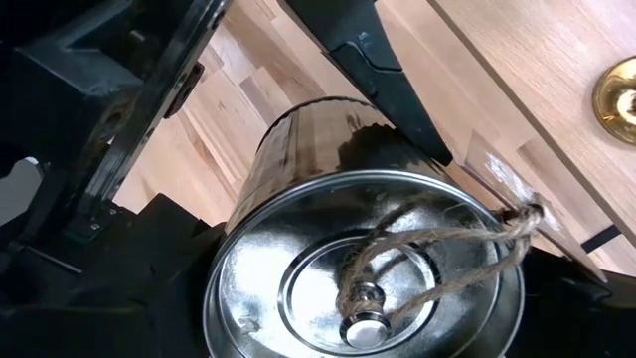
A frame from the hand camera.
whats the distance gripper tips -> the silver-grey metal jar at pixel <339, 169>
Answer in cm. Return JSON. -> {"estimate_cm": 4.5}
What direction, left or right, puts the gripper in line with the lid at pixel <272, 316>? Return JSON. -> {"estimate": "left"}
